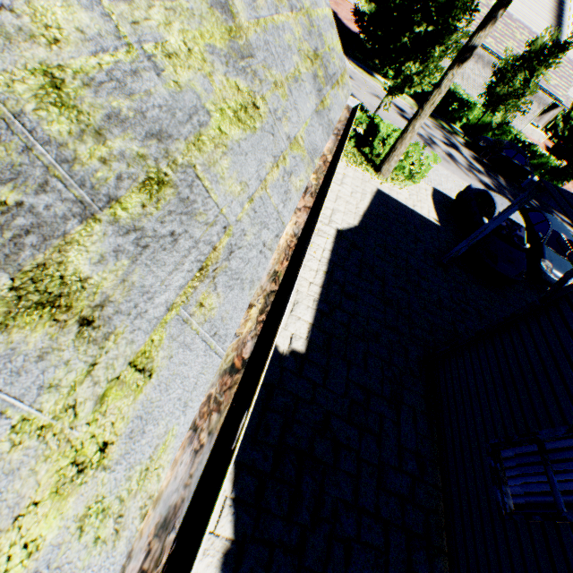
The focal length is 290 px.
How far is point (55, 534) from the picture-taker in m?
0.59

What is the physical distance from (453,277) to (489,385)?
205 inches

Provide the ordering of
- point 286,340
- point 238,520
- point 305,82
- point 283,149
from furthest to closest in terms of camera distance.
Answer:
point 286,340
point 238,520
point 305,82
point 283,149

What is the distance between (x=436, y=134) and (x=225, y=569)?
24869 mm

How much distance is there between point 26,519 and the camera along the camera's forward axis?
55 centimetres

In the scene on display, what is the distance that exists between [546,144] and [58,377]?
46.4 m

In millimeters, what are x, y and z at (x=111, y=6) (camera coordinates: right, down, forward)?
(-540, -863, 883)

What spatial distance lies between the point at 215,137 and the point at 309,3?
271cm

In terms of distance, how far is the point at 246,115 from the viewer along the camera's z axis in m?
1.48

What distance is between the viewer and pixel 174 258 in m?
0.95

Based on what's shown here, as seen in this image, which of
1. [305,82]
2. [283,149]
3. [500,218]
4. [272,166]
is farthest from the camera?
[500,218]

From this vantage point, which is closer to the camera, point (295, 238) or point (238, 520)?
point (295, 238)

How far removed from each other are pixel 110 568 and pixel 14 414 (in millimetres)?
432

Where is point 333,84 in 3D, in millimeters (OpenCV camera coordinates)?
(520, -2234, 3170)

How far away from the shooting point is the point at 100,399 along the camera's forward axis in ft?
2.29

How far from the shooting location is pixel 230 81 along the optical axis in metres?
1.40

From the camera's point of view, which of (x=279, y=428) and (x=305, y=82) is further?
(x=279, y=428)

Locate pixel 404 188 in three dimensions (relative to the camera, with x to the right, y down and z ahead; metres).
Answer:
(4.98, -4.15, 12.12)

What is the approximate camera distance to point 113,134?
0.83 metres

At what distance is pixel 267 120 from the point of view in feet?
5.49

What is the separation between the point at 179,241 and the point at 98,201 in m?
0.26

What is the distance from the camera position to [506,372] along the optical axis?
4.91 metres

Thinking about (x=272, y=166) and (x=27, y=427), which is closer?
(x=27, y=427)
